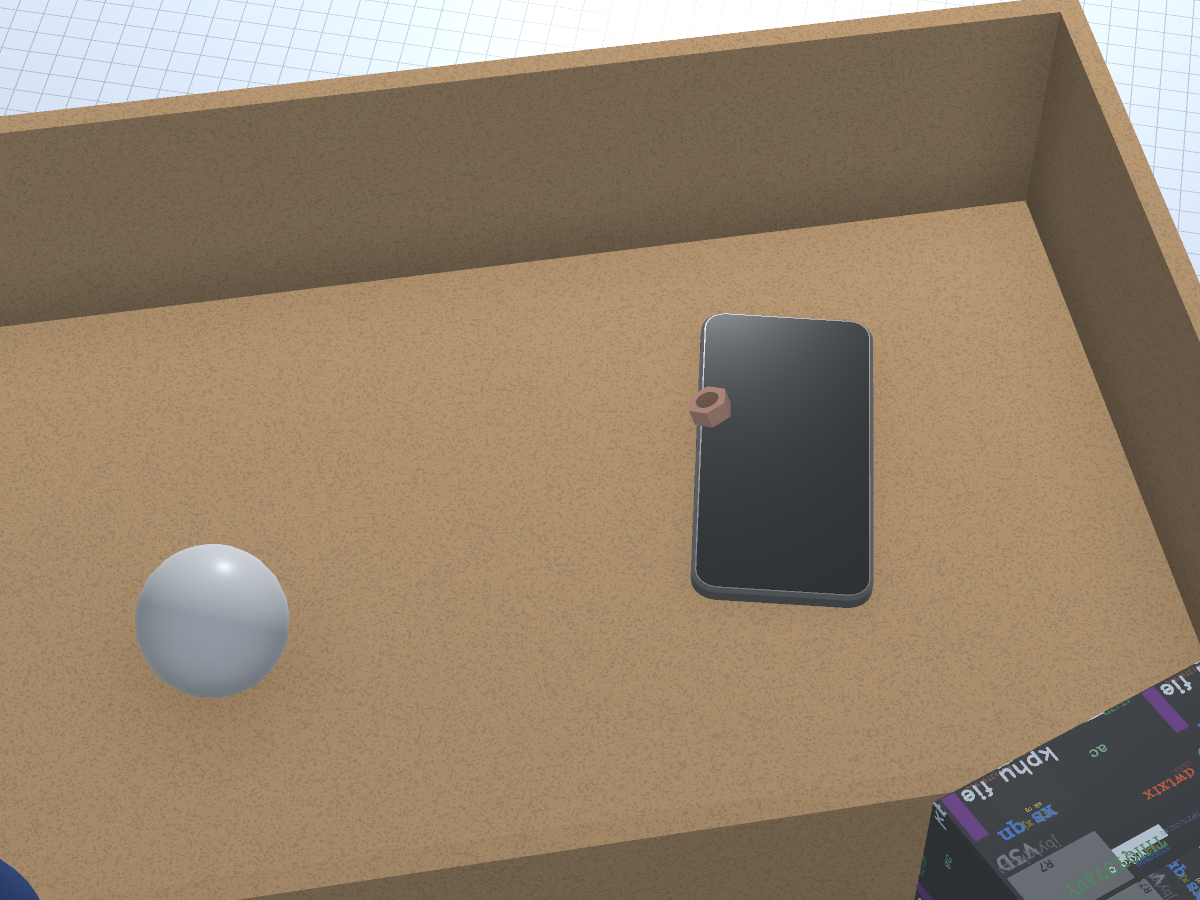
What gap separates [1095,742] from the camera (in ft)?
3.80

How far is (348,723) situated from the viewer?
1.41 m

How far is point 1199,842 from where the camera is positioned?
1134mm

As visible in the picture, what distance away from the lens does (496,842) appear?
1235 mm

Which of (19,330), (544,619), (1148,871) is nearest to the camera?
(1148,871)

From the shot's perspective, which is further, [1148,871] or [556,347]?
[556,347]

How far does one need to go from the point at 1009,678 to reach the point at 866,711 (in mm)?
62

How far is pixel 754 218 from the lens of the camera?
1587 millimetres

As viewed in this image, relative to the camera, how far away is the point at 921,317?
156.5 centimetres

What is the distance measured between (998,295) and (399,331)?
0.27 metres

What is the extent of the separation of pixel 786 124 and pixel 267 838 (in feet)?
1.32

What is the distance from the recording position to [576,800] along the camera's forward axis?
138.9 cm

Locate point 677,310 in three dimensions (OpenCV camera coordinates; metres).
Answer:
(0.035, -0.062, 1.563)

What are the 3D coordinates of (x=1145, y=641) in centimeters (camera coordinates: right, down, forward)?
(22.6, 7.9, 145.2)

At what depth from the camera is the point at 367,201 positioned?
1.53 m

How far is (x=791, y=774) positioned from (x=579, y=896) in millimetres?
169

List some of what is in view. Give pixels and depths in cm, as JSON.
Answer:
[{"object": "nut", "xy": [709, 406], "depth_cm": 151.4}, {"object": "phone", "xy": [786, 463], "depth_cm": 149.6}]

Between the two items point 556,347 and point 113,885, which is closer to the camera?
point 113,885
